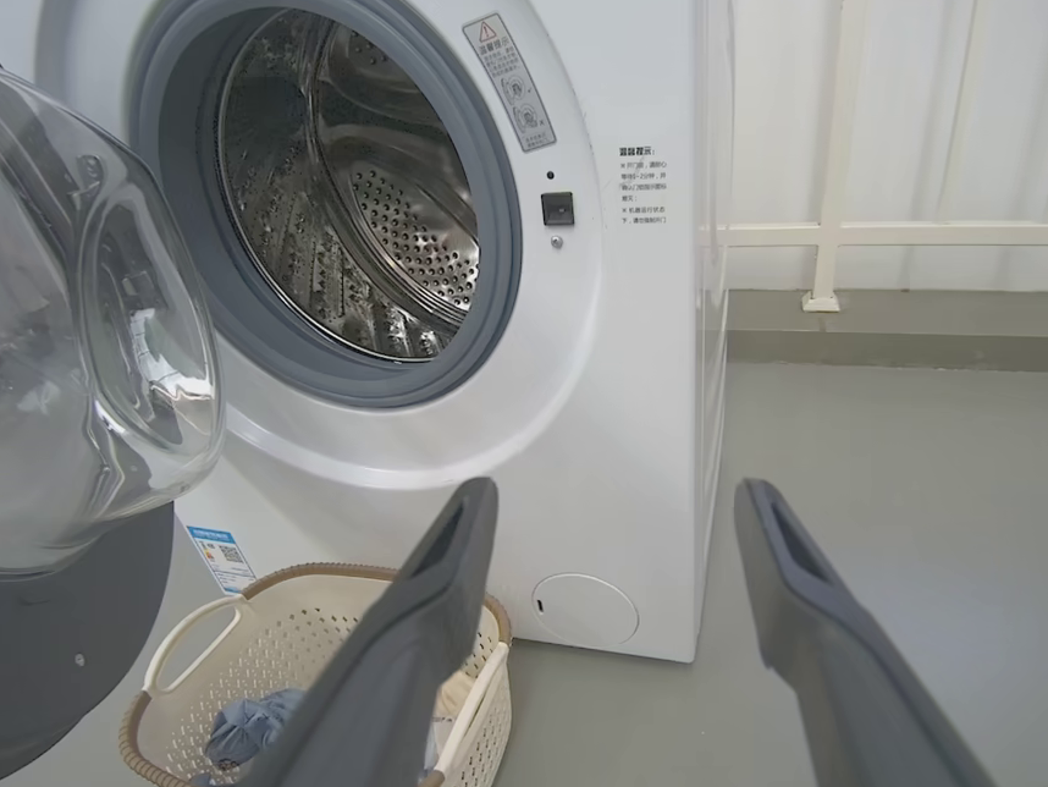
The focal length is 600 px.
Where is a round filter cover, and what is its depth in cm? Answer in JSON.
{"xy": [584, 607], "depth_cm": 56.8}
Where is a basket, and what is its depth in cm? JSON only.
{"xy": [193, 626], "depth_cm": 51.0}
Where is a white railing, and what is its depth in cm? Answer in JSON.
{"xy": [1036, 234], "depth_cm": 101.7}
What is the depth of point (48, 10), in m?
0.40
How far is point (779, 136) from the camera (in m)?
1.08
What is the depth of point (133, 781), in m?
0.54
